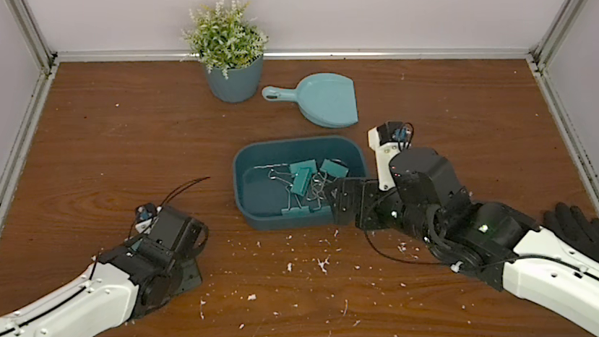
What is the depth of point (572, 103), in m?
1.192
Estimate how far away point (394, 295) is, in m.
0.874
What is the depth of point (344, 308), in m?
0.861
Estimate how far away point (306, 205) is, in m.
0.973
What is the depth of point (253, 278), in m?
0.897
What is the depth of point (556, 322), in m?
0.511
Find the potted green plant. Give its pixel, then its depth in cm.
(223, 35), 102.9 cm
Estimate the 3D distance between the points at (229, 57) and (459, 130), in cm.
51.6
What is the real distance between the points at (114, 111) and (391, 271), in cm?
65.5
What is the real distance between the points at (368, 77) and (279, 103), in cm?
21.9
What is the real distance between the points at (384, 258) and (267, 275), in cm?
33.0
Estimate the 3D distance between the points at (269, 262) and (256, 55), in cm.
39.9
